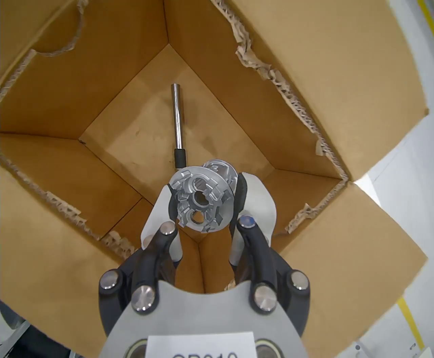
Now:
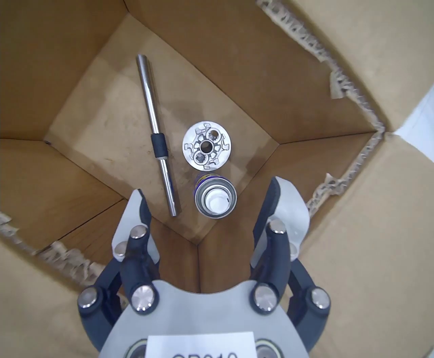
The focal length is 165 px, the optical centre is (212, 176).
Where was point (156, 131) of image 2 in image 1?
[179, 147]
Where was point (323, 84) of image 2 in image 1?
[311, 145]
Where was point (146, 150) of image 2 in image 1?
[168, 160]
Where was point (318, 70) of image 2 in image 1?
[309, 136]
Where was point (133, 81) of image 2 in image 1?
[166, 103]
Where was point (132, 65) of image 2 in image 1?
[167, 90]
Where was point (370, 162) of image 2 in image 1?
[335, 199]
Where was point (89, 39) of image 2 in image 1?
[135, 64]
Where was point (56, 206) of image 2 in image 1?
[103, 202]
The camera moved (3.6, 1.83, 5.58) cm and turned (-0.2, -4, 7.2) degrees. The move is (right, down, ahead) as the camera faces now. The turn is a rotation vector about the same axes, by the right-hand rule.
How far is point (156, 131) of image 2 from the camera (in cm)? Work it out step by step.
In image 1: (179, 147)
Lens distortion: small
Without the rotation = (179, 147) rotated by (0.2, 4, -7.2) degrees = (187, 150)
Disparity in x = 187 - 156 = 31 px
Pixels from centre = 187 - 212 = -25 px
Depth = (focal length * move right - pixels from centre * move ahead) / disparity = (165 * 3.6 - (-25) * 5.58) / 31 = (594 - (-139.5)) / 31 = 733.5 / 31 = 23.7 cm
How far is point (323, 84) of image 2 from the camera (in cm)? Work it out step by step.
In image 1: (311, 145)
Lens distortion: too large to triangulate
Estimated depth ~ 11.6 cm
